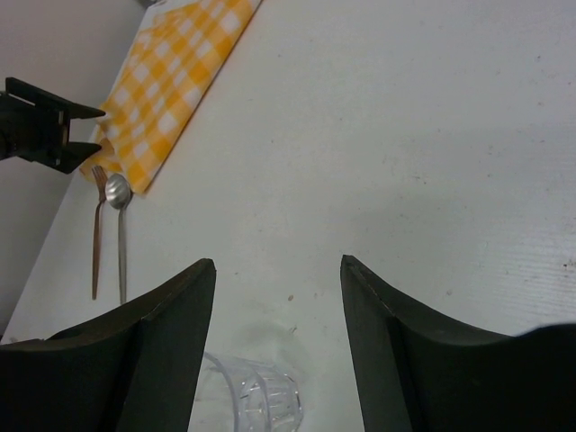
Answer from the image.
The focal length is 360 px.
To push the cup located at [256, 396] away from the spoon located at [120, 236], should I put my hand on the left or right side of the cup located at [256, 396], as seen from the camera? left
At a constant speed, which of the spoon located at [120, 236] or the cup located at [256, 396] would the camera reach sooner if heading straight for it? the cup
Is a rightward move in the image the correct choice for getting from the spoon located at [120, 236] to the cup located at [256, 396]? yes
